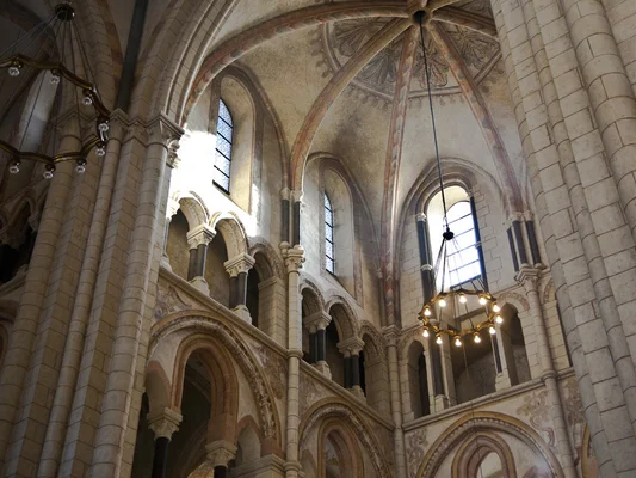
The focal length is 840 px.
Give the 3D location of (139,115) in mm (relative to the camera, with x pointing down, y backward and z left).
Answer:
(-1995, -13528, 2891)

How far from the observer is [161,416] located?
41.2ft

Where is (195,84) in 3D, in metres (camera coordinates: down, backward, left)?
(-2.90, -15.72, 2.31)

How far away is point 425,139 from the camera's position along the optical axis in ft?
68.1

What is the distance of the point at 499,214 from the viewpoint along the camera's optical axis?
63.9 feet

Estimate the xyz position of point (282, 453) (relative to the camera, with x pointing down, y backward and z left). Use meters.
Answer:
(3.66, -14.32, 0.61)

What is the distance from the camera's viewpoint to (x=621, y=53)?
23.1ft

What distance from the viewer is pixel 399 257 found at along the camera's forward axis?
2055cm

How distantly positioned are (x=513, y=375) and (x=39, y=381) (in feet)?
33.0

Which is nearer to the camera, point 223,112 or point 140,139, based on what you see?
point 140,139

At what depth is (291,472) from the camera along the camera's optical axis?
14.0 metres

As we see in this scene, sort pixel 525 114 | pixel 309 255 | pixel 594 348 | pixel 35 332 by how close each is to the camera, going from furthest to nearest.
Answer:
pixel 309 255 → pixel 35 332 → pixel 525 114 → pixel 594 348

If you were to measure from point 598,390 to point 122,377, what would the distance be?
20.5 feet

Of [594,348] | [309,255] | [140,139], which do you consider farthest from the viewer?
[309,255]

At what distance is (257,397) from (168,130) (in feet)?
15.7

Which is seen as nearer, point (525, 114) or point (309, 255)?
point (525, 114)

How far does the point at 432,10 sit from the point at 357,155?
4.34 m

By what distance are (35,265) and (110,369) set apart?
2.19m

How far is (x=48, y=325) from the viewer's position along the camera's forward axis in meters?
11.0

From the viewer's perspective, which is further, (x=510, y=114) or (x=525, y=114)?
(x=510, y=114)

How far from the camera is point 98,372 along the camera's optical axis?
34.7 ft

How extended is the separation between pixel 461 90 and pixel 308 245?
5.23 meters

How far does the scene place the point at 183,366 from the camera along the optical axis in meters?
13.4
